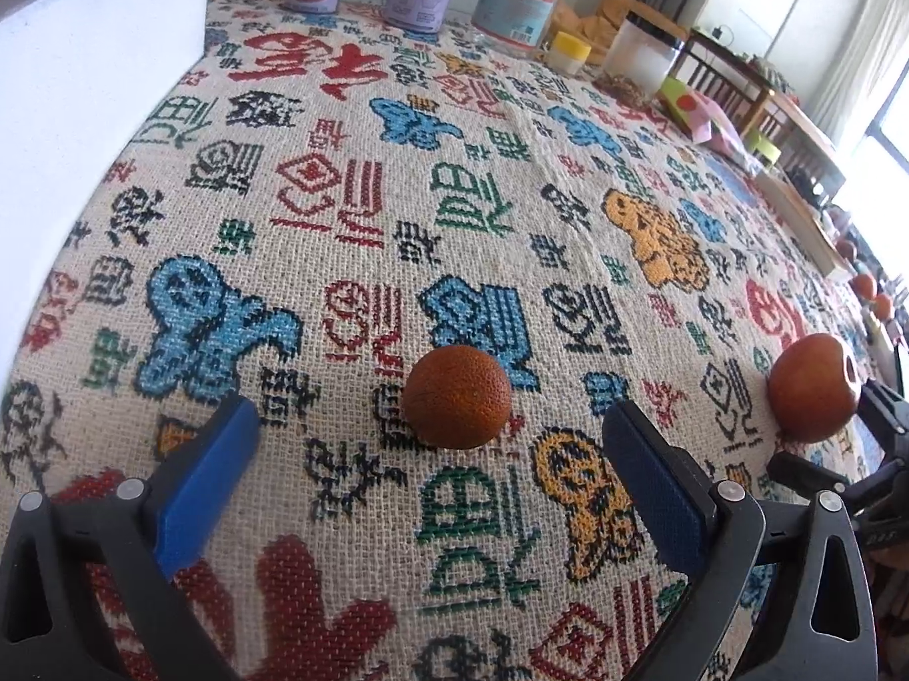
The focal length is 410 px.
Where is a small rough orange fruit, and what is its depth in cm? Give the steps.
Pixel: (457, 407)
Endpoints: (401, 397), (511, 397)
Size in pixels = 511 - 401 = 110 px
True size: about 3.2 cm
Depth = focal length * true size / size in pixels = 410 * 3.2 / 110 = 11.9 cm
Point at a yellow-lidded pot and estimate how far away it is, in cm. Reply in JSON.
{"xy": [571, 52], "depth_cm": 42.1}
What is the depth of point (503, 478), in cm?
12.3
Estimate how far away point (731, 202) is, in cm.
36.6
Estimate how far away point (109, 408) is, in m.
0.10
